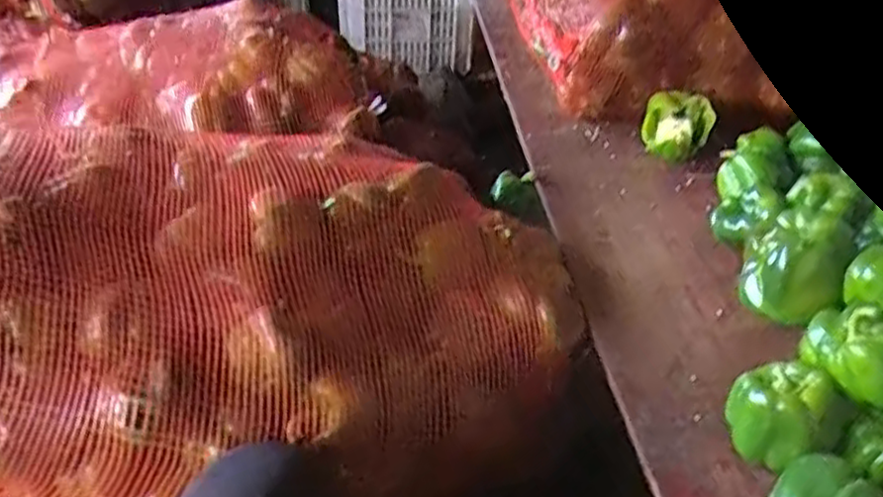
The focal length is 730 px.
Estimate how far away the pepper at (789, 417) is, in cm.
57.9
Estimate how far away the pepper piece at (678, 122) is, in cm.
94.6
